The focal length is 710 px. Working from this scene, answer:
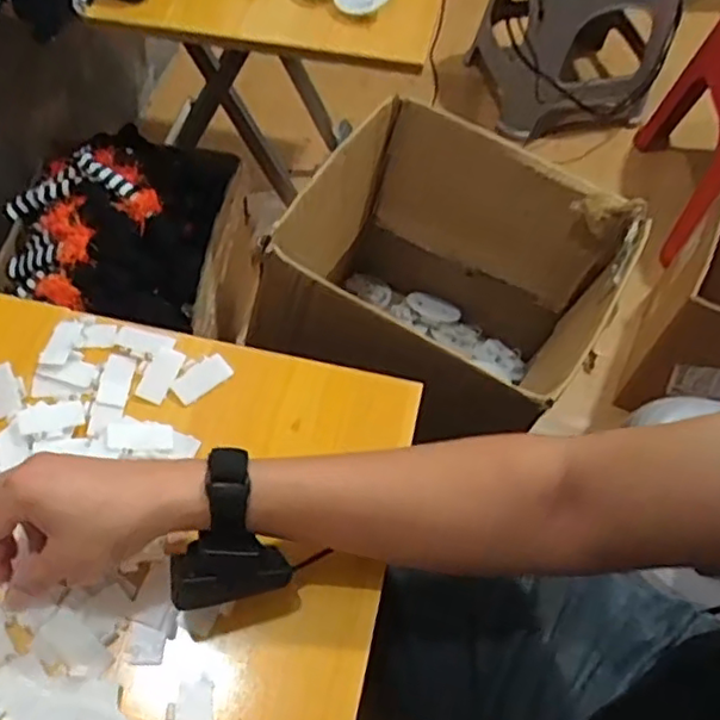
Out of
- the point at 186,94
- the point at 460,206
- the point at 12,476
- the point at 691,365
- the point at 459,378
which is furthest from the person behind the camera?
the point at 186,94

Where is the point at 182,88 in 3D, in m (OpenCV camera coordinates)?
(-0.347, -0.516, 1.403)

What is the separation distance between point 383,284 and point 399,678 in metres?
0.578

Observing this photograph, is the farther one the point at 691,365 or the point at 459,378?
the point at 691,365

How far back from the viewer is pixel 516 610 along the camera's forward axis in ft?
1.651

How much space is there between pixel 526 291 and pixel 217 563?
1.817 feet

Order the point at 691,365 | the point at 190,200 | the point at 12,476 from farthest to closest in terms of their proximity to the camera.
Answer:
the point at 691,365
the point at 190,200
the point at 12,476

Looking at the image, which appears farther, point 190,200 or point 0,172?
point 0,172

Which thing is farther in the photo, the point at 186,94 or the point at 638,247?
the point at 186,94

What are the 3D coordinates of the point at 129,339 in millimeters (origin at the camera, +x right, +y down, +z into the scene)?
(-186, -17, 558)

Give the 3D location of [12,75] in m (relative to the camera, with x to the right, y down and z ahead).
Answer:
(-0.506, -0.410, 1.025)

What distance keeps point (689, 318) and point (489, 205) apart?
1.183 ft

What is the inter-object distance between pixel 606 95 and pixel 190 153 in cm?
87.4

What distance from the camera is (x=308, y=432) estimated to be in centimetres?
53.2

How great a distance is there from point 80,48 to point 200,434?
1149mm

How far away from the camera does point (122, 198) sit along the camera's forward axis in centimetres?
85.1

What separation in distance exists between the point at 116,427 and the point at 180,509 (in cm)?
14.6

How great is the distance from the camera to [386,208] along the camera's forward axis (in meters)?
0.855

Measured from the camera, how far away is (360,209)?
81.8 cm

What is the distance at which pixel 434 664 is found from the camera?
0.480 m

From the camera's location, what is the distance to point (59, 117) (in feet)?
3.606

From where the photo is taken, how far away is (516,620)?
49.9cm

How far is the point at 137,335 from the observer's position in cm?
56.2
